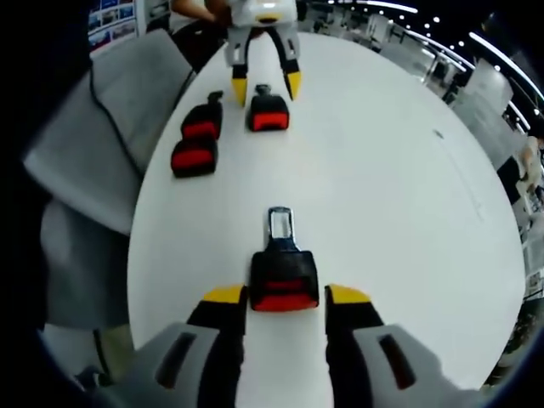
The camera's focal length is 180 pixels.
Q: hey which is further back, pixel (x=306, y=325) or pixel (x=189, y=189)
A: Pixel (x=189, y=189)
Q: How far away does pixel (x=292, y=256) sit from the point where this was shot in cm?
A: 12.8 centimeters
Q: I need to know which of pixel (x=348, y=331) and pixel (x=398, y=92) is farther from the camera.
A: Pixel (x=398, y=92)
